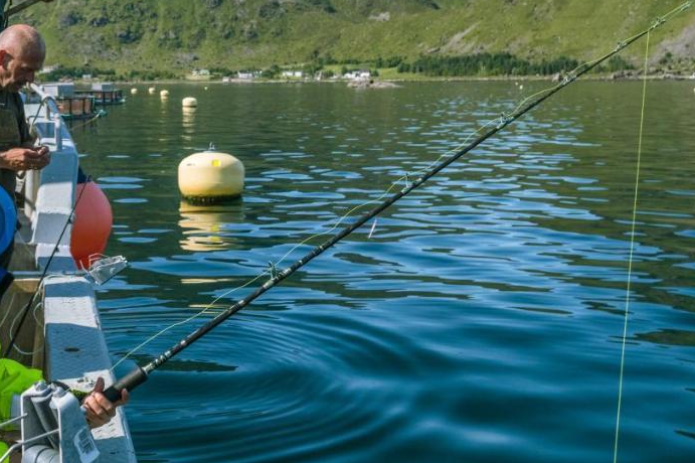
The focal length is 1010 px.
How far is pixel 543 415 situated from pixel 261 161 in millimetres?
22666

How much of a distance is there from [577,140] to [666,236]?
767 inches

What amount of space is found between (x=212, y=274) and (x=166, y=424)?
6.03 metres

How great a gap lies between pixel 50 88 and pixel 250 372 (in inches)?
480

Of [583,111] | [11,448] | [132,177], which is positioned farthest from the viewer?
[583,111]

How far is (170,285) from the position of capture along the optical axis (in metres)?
12.7

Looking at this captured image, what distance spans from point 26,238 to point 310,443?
295 centimetres

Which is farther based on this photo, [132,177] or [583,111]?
[583,111]

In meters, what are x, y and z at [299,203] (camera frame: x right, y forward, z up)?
(-0.99, 20.62, 0.57)

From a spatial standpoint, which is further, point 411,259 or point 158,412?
point 411,259

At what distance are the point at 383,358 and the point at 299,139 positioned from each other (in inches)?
1194

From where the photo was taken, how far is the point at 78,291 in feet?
20.8

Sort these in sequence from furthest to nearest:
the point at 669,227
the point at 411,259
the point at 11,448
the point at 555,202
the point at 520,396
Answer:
the point at 555,202
the point at 669,227
the point at 411,259
the point at 520,396
the point at 11,448

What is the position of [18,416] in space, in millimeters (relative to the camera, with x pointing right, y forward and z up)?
(-1038, 3134, -585)

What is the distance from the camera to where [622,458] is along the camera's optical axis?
7.17 m

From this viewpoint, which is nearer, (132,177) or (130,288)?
(130,288)

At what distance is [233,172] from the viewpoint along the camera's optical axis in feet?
66.7

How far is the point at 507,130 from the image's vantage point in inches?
1603

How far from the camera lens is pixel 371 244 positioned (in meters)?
15.6

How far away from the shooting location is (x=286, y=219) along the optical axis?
60.5ft

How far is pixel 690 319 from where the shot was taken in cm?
1114

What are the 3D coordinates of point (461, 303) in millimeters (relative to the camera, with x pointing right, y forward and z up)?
(1264, 11633, -803)

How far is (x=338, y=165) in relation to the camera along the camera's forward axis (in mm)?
28862
